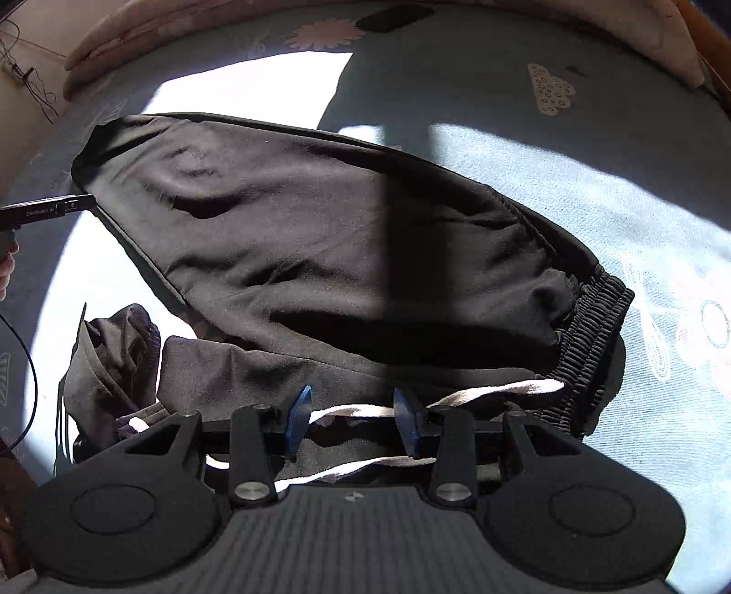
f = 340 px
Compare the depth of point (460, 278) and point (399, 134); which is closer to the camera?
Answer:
Point (460, 278).
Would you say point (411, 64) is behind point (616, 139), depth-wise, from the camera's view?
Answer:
Yes.
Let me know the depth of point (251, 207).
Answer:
~13.5 inches.
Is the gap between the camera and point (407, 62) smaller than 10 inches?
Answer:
No.
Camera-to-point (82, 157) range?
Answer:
~18.6 inches.
